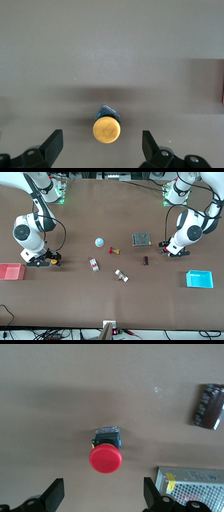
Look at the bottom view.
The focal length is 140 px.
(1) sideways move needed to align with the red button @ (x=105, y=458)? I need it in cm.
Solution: 0.2 to the right
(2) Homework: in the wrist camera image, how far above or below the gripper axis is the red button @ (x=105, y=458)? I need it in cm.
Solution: 3.0 up
